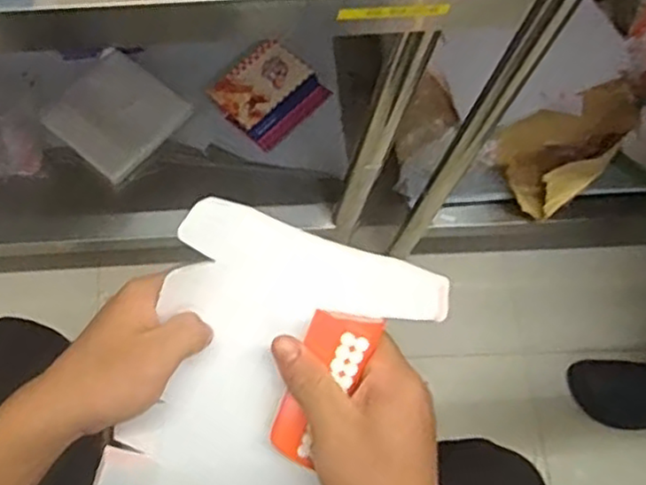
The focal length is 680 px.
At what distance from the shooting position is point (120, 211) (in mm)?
1143

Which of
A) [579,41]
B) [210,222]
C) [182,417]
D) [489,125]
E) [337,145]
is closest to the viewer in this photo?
[210,222]

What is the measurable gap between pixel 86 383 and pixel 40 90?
0.986 m

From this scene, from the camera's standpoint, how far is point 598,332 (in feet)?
4.357

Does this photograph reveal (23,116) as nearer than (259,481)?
No

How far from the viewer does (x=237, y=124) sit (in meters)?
1.240

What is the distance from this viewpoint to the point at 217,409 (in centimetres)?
43.7

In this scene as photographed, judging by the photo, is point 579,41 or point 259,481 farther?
point 579,41

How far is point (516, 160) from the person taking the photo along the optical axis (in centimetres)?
119.5

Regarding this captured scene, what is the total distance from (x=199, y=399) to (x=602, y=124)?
986mm

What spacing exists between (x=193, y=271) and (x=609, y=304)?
109.8 cm

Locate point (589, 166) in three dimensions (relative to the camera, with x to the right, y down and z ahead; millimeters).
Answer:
(404, -117, 1155)

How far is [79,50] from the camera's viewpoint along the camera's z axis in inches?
47.84

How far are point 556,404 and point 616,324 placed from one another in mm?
178

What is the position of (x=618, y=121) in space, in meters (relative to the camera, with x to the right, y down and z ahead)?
(0.468, -0.194, 1.217)

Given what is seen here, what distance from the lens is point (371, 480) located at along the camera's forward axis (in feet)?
1.219

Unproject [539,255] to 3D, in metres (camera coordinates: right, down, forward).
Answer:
(0.387, 0.027, 1.344)

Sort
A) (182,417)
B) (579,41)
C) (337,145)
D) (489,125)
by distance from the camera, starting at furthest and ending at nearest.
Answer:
1. (337,145)
2. (579,41)
3. (489,125)
4. (182,417)

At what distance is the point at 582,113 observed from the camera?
1.200 meters

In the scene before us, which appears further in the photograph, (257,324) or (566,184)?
(566,184)

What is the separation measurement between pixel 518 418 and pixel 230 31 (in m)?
0.888

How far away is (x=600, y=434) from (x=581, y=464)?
63 millimetres

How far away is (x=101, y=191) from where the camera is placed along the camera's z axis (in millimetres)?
1129
